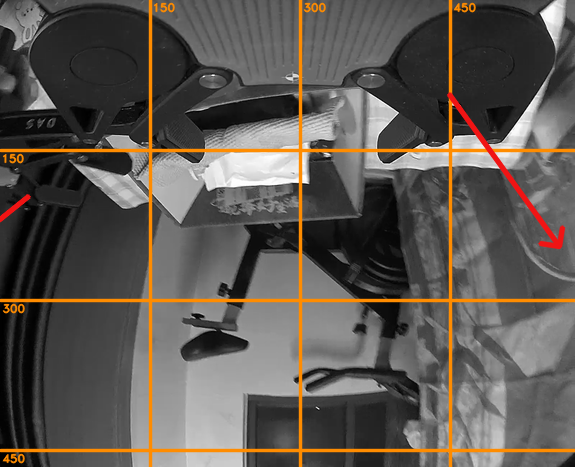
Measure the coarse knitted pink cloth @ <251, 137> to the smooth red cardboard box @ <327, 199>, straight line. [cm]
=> roughly 18.3 cm
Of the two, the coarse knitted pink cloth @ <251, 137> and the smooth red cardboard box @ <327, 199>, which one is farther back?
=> The smooth red cardboard box is further.
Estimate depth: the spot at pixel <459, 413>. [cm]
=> Somewhere near 47.1 cm.
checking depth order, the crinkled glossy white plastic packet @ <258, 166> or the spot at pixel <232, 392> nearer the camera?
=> The crinkled glossy white plastic packet @ <258, 166>, it seems.
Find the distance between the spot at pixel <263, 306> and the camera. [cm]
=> Depth: 121.7 cm.
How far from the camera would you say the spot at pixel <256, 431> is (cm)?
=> It's 102.4 cm away.
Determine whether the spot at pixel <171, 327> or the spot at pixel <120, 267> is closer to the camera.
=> Going with the spot at pixel <120, 267>.
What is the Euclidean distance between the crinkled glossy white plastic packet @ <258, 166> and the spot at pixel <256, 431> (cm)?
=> I'd say 128.8 cm.
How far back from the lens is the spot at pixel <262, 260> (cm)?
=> Estimated at 131.9 cm.
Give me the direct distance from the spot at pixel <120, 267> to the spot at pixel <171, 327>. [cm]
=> 43.2 cm or so.
